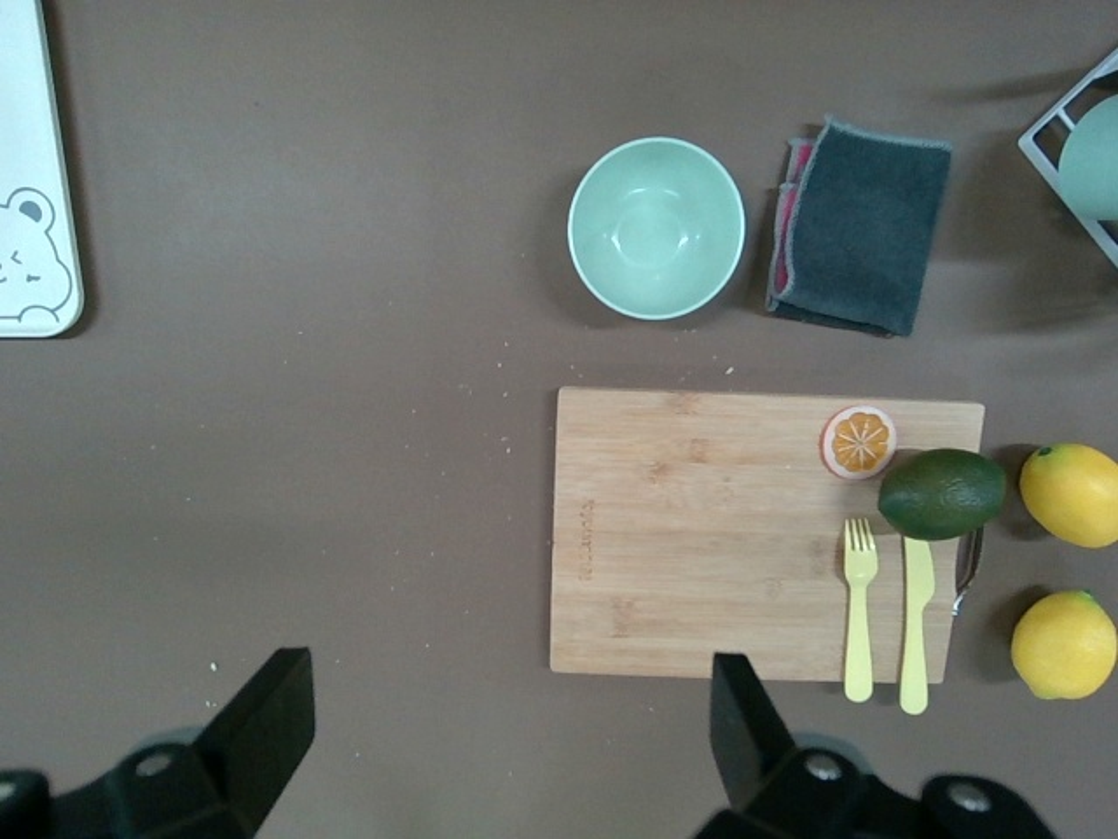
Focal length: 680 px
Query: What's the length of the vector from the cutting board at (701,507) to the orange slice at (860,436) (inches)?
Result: 5.2 inches.
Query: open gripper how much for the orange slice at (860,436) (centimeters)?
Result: 5.6 centimeters.
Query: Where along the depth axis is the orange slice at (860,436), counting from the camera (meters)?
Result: 0.515 meters.
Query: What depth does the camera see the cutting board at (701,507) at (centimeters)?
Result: 53.4 centimeters.
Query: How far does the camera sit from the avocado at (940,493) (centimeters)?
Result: 46.8 centimeters.
